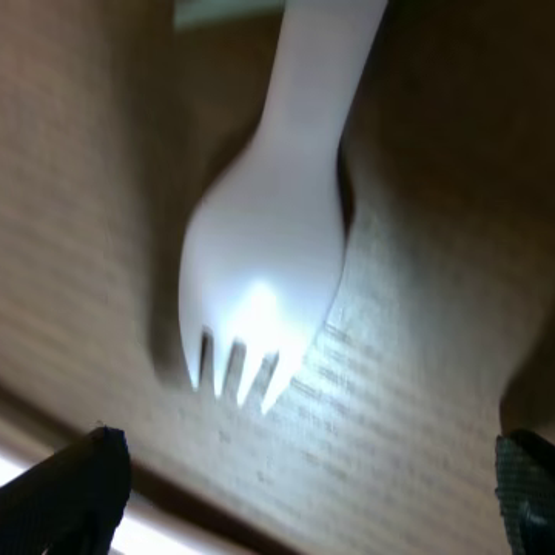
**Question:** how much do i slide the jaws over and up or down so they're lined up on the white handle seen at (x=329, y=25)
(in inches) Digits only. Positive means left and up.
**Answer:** (-0.2, 2.9)

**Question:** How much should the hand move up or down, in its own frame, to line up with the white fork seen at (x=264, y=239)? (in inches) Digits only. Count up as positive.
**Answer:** 1.7

